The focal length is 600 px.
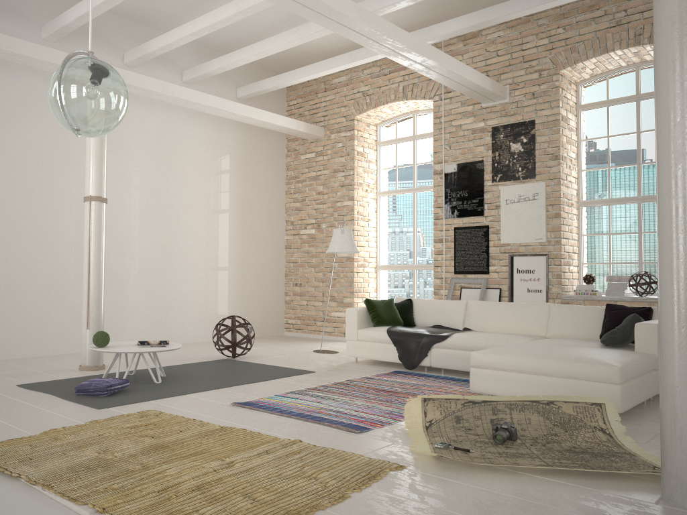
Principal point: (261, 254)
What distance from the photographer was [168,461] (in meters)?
3.30

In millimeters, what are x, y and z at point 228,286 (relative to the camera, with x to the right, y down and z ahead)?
(-544, 538, 9971)

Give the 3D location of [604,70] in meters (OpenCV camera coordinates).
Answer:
(4.50, -2.42, 7.83)

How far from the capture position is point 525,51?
800cm

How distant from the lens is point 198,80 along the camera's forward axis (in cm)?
932

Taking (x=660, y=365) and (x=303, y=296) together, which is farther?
(x=303, y=296)

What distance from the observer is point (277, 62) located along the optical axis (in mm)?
10397

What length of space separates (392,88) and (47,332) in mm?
6291

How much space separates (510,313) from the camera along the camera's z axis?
6.69 m

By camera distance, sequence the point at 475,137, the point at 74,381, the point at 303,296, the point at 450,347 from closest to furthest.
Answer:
the point at 74,381, the point at 450,347, the point at 475,137, the point at 303,296

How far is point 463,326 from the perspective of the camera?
23.1ft

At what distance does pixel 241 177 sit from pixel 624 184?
5.65m

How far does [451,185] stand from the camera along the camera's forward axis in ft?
28.5

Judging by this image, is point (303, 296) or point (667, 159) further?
point (303, 296)

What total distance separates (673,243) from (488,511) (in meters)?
1.50

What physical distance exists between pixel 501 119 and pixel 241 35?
4.06m

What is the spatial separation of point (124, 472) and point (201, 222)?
6692 millimetres

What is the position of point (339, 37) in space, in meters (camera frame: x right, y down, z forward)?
(1.21, -3.37, 9.28)

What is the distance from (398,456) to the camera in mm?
3461

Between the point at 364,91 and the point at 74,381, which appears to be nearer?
the point at 74,381

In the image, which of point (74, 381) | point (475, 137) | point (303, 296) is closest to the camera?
point (74, 381)

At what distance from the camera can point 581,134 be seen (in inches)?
319

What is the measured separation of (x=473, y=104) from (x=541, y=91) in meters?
0.94
